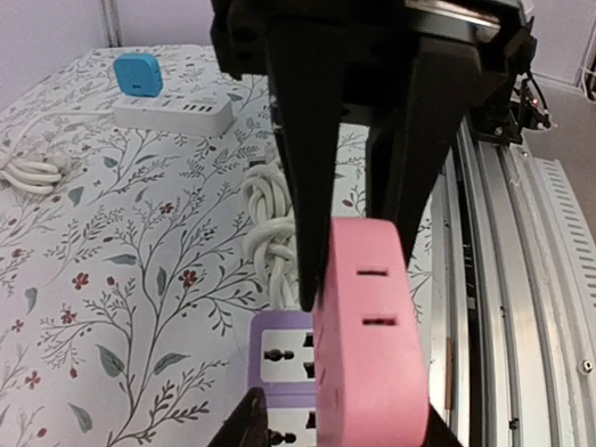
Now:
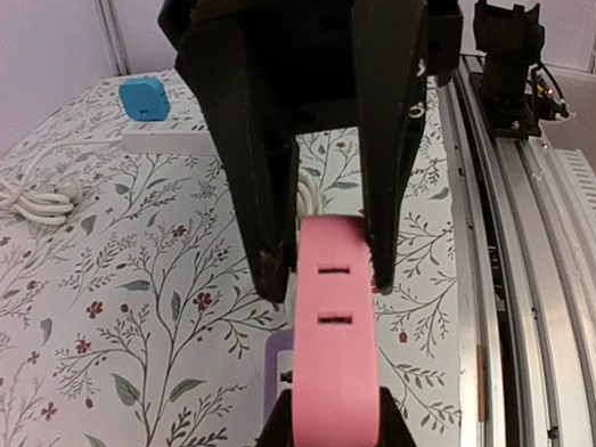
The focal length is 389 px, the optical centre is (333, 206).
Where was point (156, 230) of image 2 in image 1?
[144, 206]
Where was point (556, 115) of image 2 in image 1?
[538, 125]
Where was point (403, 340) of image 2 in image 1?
hidden
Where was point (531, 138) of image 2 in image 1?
[512, 145]
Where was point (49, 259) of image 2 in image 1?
[35, 228]
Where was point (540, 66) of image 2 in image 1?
[529, 77]
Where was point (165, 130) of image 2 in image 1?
[157, 107]
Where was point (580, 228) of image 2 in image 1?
[552, 236]
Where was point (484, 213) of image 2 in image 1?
[462, 213]
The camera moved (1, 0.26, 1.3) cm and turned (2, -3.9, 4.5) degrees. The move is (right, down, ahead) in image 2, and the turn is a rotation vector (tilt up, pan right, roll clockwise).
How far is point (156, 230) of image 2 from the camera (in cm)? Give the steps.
In image 1: (144, 206)
Lens distortion: too large to triangulate
Estimated depth ≈ 33.7 cm
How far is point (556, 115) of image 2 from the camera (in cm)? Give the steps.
In image 1: (538, 125)
Lens distortion: too large to triangulate
Estimated depth ≈ 47.4 cm
